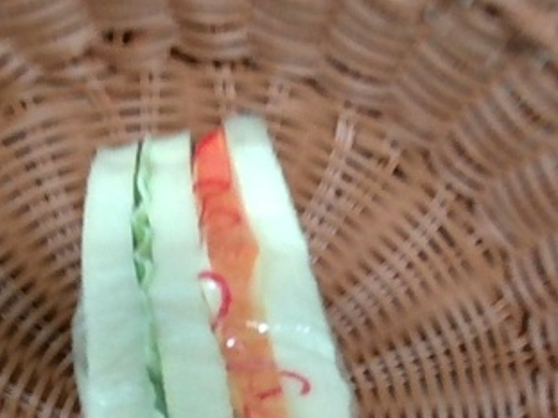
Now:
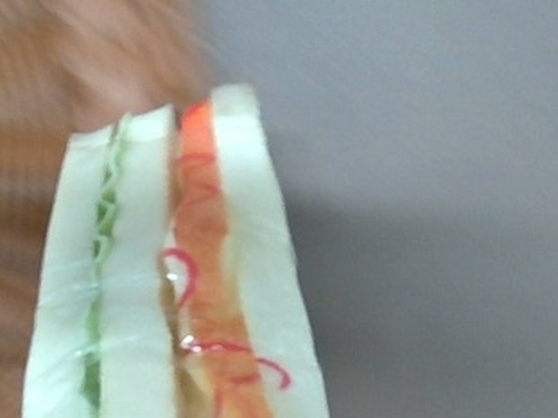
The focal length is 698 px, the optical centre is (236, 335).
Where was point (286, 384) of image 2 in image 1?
moved
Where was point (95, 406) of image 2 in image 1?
moved
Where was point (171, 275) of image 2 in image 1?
moved
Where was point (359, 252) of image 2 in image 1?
out of view
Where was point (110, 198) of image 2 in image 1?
moved
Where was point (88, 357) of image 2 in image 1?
moved
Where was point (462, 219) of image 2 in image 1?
out of view
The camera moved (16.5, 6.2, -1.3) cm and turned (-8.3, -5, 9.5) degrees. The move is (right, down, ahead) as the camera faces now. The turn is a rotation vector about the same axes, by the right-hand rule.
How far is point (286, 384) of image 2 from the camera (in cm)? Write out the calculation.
In image 1: it moved, so can't triangulate
Estimated depth ~ 11.4 cm
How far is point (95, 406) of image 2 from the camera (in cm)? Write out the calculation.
In image 1: it moved, so can't triangulate
Estimated depth ~ 10.8 cm
